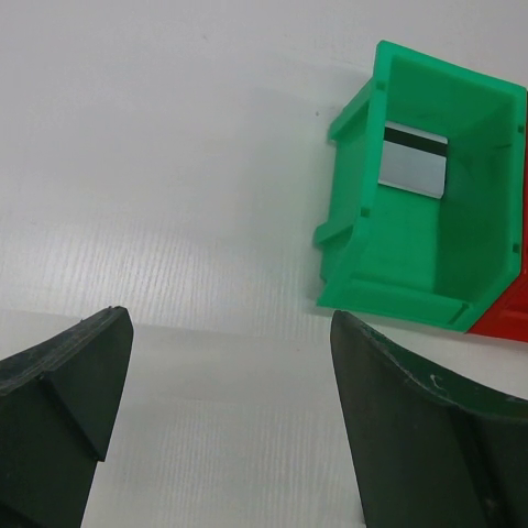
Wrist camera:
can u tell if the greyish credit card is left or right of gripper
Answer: The answer is right.
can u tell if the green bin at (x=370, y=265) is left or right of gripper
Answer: The answer is right.
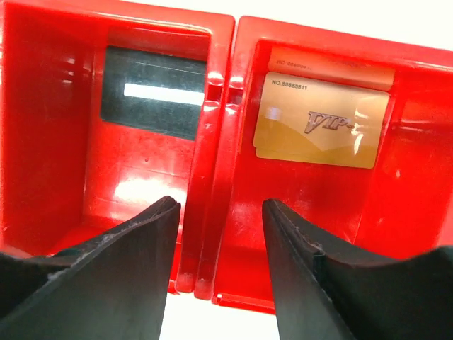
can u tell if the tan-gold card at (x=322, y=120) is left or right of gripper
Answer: The answer is right.
